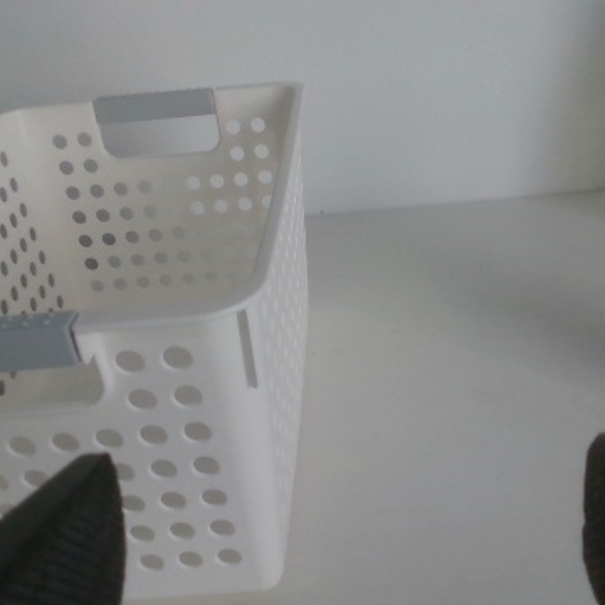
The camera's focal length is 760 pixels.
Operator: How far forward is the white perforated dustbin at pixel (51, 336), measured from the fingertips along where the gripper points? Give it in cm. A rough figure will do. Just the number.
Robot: 11
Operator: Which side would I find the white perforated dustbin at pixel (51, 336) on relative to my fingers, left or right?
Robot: left
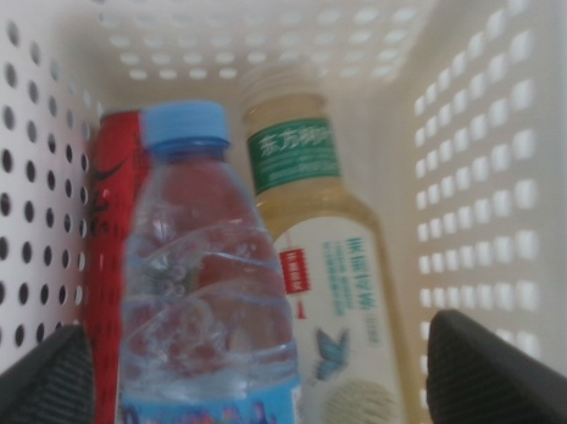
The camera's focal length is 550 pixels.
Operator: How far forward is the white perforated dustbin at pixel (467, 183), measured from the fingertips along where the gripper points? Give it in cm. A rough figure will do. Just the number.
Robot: 12
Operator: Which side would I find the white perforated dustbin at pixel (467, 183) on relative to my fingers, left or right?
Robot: right
